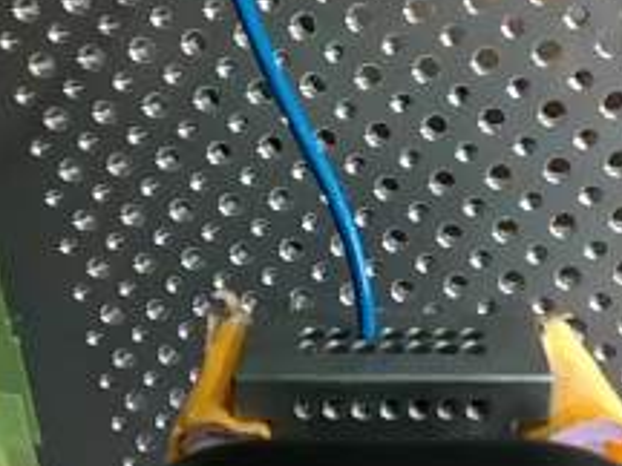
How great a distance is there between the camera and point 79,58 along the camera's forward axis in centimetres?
32.3

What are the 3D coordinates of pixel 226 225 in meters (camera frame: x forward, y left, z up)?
(0.330, 0.032, 0.003)

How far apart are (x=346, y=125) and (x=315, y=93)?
1.6 cm

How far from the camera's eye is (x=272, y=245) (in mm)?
328

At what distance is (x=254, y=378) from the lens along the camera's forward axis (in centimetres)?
11.0

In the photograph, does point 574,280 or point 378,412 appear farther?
point 574,280

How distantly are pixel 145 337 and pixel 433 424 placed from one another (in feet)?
0.867

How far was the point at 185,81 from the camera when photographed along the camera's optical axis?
1.034 ft

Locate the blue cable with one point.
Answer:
[289,110]

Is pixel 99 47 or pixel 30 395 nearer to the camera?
pixel 99 47

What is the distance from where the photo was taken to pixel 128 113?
0.325 meters

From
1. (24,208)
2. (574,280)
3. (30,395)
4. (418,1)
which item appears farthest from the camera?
(30,395)

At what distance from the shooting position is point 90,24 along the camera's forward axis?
0.317 metres

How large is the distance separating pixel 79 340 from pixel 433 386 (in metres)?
0.282

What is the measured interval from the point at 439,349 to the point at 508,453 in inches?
1.23

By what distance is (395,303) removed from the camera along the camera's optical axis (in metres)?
0.324

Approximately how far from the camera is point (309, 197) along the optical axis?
318 millimetres

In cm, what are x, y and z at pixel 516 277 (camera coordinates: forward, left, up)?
(31.2, -7.5, -1.6)

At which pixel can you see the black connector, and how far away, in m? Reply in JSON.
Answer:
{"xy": [393, 392], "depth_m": 0.108}
